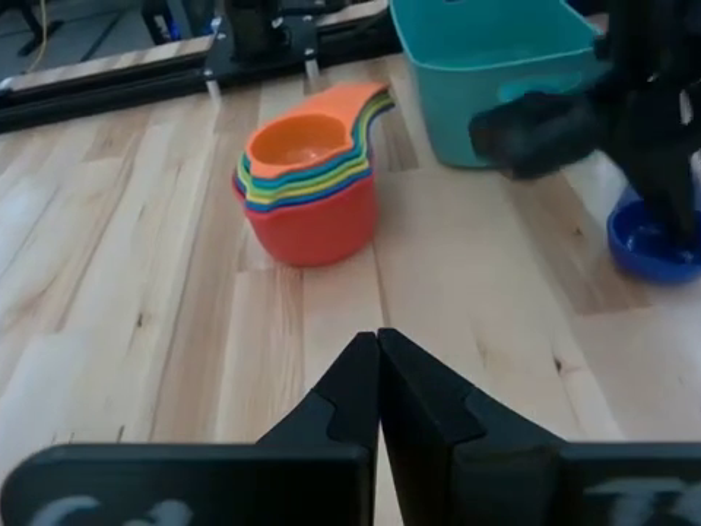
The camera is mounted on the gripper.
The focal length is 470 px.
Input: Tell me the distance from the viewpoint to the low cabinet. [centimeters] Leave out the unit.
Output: no low cabinet in this image
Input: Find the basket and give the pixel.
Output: (487, 73)
